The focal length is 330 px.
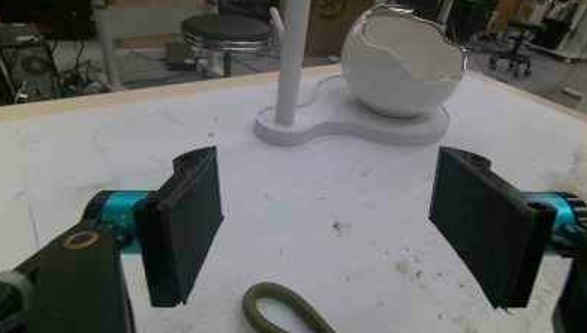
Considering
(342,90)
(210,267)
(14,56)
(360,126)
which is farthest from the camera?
(14,56)

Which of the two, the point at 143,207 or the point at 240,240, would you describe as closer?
the point at 143,207

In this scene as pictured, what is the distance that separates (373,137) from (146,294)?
258 millimetres

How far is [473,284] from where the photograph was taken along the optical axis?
0.211 m

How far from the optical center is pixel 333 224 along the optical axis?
0.240 metres

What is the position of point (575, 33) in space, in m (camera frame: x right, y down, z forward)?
(3.019, -1.418, 3.402)

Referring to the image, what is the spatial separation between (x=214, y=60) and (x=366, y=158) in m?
1.930

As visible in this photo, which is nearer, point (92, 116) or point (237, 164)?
point (237, 164)

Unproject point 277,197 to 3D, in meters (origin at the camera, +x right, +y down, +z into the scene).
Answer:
(-0.012, 0.024, 0.256)

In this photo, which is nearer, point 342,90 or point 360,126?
point 360,126

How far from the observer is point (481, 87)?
558 millimetres

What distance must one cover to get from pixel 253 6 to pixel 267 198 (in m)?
2.288

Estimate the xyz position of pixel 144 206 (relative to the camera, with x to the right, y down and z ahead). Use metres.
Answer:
(-0.032, 0.009, 0.071)

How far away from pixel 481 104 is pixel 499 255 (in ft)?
1.604

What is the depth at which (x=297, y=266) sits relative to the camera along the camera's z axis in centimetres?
20.6

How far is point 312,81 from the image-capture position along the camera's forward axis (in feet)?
1.431

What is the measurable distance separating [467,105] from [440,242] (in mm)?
318

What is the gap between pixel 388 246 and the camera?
9.00 inches

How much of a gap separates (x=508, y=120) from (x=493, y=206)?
45.6cm

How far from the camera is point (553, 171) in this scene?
0.349 meters

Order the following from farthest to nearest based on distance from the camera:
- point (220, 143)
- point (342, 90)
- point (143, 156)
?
point (342, 90), point (220, 143), point (143, 156)

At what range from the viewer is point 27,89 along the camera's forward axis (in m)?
1.294

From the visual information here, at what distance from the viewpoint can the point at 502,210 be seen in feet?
0.250
